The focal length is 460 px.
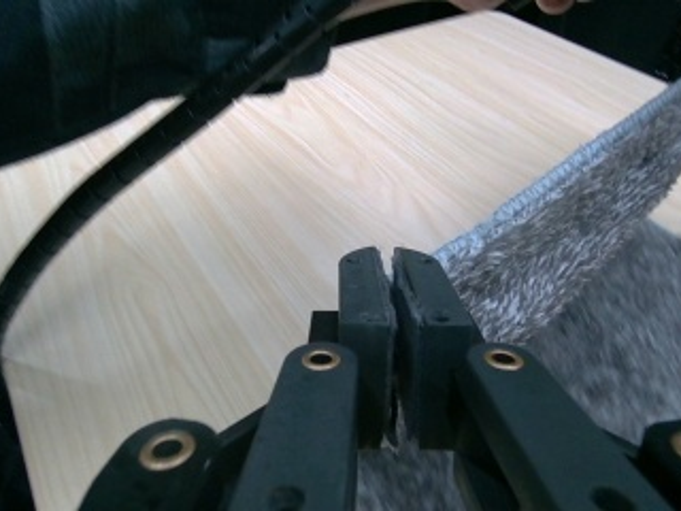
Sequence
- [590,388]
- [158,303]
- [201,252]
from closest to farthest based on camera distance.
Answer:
[590,388], [158,303], [201,252]

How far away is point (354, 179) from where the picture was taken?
0.35 metres

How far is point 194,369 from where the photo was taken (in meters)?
0.24

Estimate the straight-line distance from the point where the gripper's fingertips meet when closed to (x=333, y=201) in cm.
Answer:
22.2

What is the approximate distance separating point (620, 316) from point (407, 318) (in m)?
0.23

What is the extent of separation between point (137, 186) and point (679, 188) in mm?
409

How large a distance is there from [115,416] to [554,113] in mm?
418

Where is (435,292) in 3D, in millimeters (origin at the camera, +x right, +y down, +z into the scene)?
(18, 7, 86)

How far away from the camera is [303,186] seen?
33.9 centimetres

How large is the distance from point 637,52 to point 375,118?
1.56 meters

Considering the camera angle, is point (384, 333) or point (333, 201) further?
point (333, 201)

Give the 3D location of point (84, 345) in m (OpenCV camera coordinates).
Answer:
(-0.135, 0.048, 0.244)

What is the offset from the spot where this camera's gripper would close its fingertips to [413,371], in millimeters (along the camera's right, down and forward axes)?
(3, 13, -35)

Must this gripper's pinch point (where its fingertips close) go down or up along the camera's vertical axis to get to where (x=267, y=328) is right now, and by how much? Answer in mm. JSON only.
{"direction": "down", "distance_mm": 34}

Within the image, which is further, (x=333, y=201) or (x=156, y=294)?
(x=333, y=201)

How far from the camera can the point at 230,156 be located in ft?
1.19

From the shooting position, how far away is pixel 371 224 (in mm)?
313

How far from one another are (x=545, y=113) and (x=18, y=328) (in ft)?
1.43

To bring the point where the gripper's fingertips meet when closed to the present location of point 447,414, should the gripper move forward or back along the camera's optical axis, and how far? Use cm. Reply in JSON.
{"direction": "back", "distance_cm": 3.5}

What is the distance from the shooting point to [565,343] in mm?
250

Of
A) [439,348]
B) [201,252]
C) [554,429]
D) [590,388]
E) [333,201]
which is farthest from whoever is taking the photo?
[333,201]

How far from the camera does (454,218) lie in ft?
1.05

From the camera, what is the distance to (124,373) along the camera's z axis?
0.766ft

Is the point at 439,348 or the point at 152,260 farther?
the point at 152,260

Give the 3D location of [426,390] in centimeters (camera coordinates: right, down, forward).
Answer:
(1.4, 2.3, 7.7)

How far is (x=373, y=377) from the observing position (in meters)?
0.08

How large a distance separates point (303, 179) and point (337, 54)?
8.57 inches
